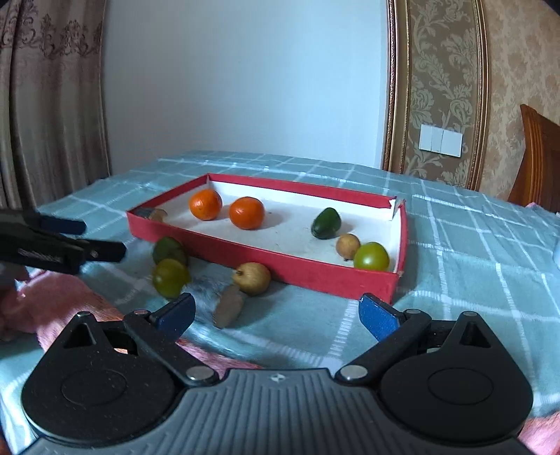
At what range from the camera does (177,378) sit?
0.05 m

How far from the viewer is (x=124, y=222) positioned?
0.34 metres

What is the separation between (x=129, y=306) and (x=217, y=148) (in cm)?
88.9

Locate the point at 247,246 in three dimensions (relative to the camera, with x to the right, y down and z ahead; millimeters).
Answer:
(-26, 12, 221)

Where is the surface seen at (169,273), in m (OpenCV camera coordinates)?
(-0.088, 0.033, 0.196)

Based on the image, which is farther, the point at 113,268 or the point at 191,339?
the point at 113,268

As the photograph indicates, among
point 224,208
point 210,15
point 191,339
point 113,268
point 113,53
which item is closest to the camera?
point 191,339

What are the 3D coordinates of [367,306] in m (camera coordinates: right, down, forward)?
(0.044, 0.036, 0.121)

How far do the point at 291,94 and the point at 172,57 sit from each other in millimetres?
524

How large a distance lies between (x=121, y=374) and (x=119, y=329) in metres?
0.03

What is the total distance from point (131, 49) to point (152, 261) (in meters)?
1.14

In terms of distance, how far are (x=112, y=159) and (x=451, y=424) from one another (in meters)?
1.39

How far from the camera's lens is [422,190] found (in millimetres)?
488

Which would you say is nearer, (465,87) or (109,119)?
(465,87)

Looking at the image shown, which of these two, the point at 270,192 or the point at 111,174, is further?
the point at 111,174

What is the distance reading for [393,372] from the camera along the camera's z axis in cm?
5.2

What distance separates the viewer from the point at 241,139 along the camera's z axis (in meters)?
0.95

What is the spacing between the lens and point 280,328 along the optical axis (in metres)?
0.18

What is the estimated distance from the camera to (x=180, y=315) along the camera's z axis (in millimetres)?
105

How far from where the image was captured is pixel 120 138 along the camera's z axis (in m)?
1.00

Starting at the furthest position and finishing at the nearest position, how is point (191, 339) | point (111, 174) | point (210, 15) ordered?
point (111, 174) → point (210, 15) → point (191, 339)

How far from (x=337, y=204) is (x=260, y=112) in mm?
677

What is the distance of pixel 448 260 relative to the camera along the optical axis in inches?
10.31
